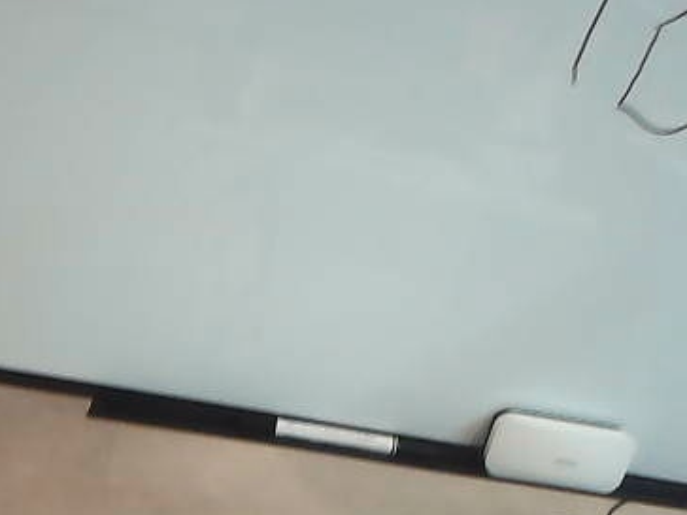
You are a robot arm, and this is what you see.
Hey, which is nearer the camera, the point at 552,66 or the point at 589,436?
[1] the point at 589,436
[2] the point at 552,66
2
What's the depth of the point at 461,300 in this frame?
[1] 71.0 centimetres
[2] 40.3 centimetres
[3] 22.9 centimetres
1
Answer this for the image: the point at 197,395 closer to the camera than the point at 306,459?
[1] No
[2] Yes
2
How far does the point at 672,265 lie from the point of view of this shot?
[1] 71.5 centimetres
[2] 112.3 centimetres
1
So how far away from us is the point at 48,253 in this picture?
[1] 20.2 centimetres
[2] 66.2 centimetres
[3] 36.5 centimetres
2
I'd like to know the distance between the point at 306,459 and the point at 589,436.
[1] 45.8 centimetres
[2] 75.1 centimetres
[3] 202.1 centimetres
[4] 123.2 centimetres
4
